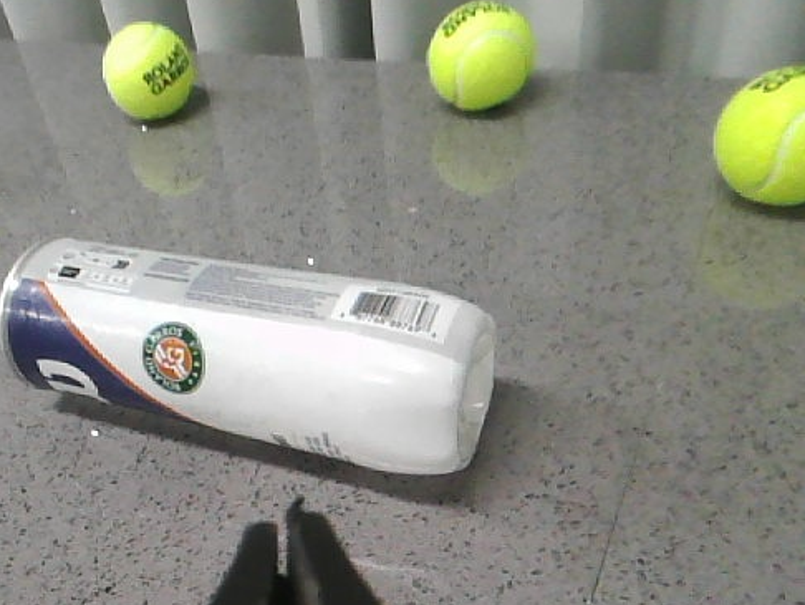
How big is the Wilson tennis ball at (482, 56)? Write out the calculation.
Actual span ≈ 6.5 cm
Endpoints: (444, 19), (517, 91)
Apparent span = sqrt((517 - 444)^2 + (91 - 19)^2) = 103 px
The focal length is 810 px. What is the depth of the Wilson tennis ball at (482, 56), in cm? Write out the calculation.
Depth = focal length * actual span / apparent span = 810 * 6.5 / 103 = 51.1 cm
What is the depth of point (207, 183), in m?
0.545
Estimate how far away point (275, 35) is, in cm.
70.2
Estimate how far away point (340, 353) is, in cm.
29.1
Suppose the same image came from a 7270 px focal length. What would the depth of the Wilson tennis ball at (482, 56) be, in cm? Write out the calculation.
Depth = focal length * actual span / apparent span = 7270 * 6.5 / 103 = 458.8 cm
